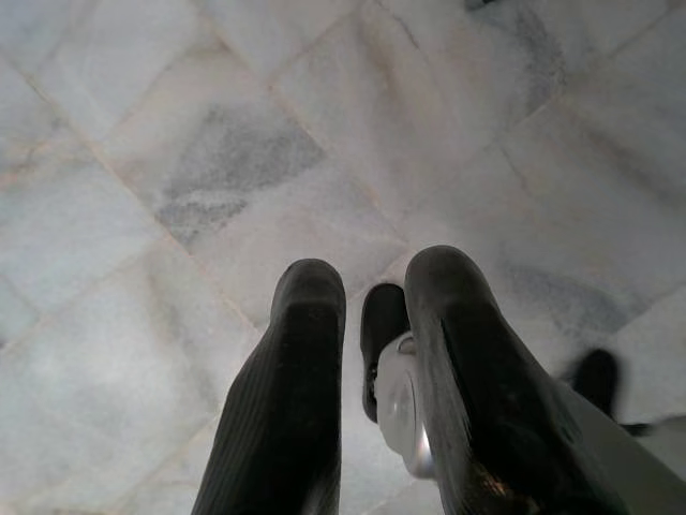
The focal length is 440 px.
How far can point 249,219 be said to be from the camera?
0.639m

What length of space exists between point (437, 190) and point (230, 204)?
0.299 m

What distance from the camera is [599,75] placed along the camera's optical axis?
0.634m

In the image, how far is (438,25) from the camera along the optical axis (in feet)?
2.100

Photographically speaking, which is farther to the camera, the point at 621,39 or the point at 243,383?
the point at 621,39

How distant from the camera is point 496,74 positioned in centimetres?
63.8

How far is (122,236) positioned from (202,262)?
123mm

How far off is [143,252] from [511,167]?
21.64 inches

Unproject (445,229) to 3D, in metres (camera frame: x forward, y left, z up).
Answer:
(0.632, -0.144, 0.041)

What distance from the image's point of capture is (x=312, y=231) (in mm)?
636

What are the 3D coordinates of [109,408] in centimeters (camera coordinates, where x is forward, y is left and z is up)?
(64.7, 34.5, -22.1)

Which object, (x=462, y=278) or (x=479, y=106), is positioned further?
(x=479, y=106)

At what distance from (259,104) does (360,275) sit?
0.945 ft

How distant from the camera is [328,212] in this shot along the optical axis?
635 millimetres

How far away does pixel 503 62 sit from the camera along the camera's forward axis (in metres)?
0.638

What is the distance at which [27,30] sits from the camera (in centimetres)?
64.6

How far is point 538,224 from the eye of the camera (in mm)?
630

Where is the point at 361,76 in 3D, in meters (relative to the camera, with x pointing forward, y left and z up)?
(0.639, -0.025, 0.263)

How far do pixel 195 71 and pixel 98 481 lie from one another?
0.619 m

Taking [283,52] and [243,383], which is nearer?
[243,383]
